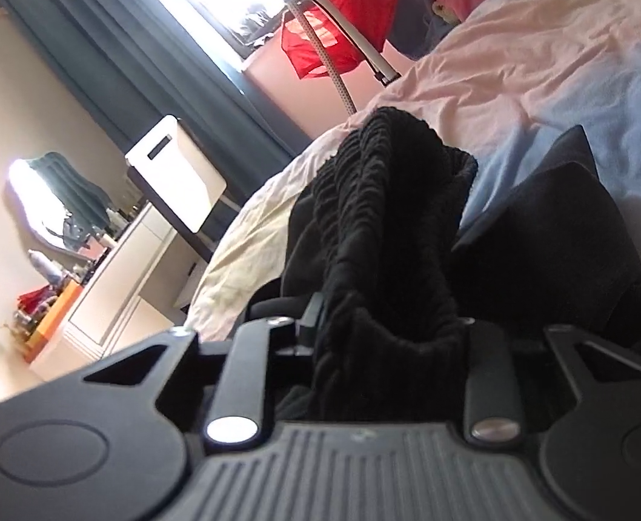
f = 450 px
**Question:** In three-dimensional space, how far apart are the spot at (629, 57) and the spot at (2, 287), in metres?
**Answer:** roughly 1.96 metres

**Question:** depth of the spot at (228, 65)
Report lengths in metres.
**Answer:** 1.83 metres, roughly.

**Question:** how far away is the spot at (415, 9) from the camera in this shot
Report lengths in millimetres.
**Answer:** Roughly 1437 millimetres from the viewpoint.

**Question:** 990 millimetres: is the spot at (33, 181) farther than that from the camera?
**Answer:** yes

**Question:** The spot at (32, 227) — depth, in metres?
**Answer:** About 1.62 metres from the camera.

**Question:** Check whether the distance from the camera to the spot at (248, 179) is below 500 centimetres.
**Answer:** yes

